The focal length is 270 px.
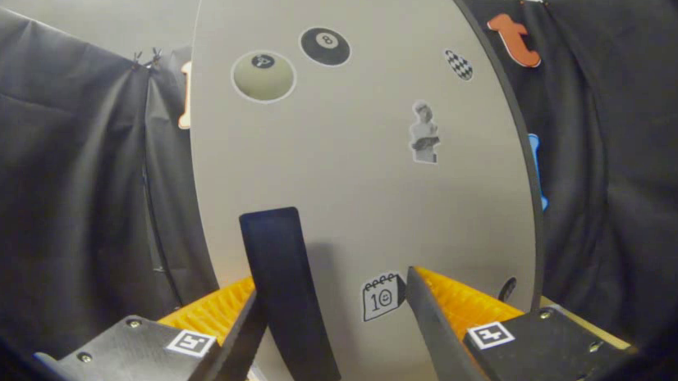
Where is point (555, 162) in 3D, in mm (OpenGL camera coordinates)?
(845, 102, -798)

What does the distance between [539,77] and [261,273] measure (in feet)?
3.851

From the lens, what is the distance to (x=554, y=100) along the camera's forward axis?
2.469 feet

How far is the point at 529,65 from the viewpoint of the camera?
29.26 inches

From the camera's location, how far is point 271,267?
0.392ft

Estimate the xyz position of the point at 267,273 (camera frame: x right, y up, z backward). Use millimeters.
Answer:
(-34, -45, -119)

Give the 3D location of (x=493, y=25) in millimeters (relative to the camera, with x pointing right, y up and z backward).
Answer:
(624, 736, -740)

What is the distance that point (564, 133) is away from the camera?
0.763 m

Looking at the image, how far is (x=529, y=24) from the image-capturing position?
2.343 ft

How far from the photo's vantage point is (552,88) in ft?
2.439

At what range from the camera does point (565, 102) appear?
29.02 inches

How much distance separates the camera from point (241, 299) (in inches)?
4.44

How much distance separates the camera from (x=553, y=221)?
819mm

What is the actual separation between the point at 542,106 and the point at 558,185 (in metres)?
0.364
